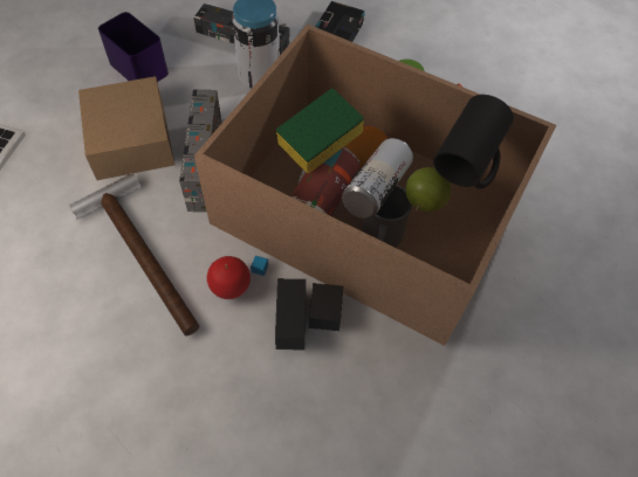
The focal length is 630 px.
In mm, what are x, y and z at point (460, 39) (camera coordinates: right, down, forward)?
(271, -382, 1207)

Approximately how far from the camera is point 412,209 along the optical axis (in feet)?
3.272

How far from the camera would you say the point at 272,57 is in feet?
3.506

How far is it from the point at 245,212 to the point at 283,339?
18.7 centimetres

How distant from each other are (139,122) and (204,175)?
208 mm

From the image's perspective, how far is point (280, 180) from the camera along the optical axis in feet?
3.344

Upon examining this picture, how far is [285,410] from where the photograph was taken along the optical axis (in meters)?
0.829

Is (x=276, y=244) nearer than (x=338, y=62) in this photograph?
Yes

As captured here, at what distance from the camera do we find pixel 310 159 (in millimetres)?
860

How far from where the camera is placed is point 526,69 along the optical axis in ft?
3.839

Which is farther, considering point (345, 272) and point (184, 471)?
point (345, 272)

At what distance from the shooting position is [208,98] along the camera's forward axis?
999 mm

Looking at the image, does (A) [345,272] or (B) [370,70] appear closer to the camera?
(A) [345,272]

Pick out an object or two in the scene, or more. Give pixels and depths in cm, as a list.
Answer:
- jar [255,36]: 101.6 cm
- box [196,137]: 95.7 cm
- sponge [320,130]: 87.6 cm

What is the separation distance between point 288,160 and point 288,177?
34 millimetres

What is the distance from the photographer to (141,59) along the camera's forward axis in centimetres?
106.2

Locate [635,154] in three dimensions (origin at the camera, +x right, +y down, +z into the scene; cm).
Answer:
(53.5, -14.2, 107.2)

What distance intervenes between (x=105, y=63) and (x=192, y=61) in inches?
6.26
